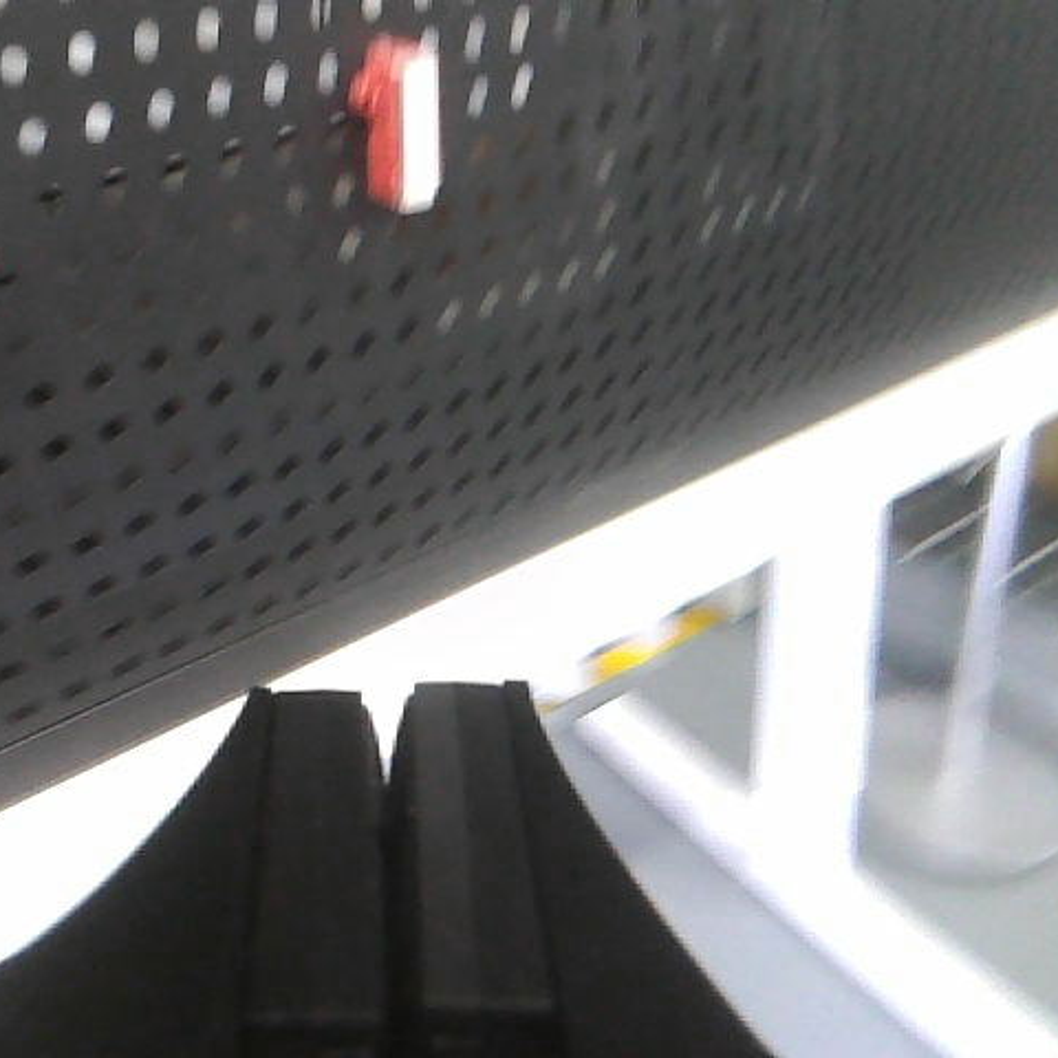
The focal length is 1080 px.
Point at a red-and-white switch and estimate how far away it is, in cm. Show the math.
Pixel: (397, 82)
Opposite edges: (369, 125), (438, 123)
Size in the image = √((438 − 369)² + (125 − 123)²) = 69 px
Physical size ≈ 1.8 cm
Depth = focal length × physical size / size in the image = 1080 × 1.8 / 69 = 28.2 cm
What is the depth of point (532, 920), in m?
0.076
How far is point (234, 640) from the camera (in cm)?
34.9
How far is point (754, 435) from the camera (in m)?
0.451
